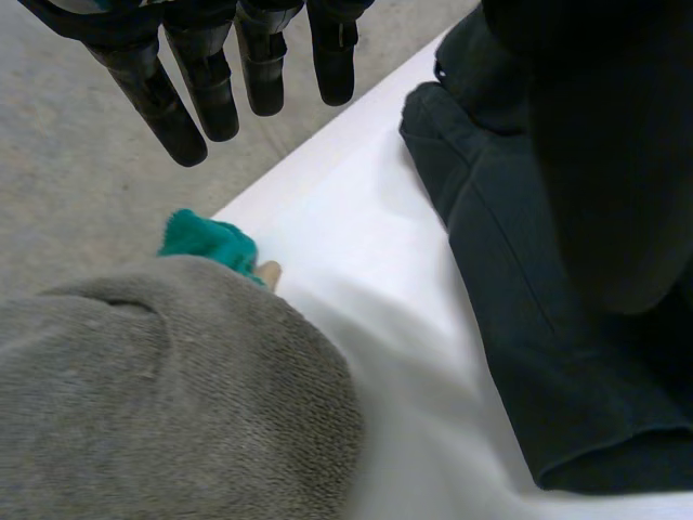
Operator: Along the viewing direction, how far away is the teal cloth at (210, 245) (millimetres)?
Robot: 342 millimetres
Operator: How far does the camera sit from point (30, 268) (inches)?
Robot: 20.2 inches
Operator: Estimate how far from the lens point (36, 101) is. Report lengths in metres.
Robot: 0.476 metres
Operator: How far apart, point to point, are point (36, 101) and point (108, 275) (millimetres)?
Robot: 334 millimetres
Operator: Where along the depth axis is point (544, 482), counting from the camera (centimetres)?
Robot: 16.2 centimetres
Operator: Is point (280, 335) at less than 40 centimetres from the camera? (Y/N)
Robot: Y
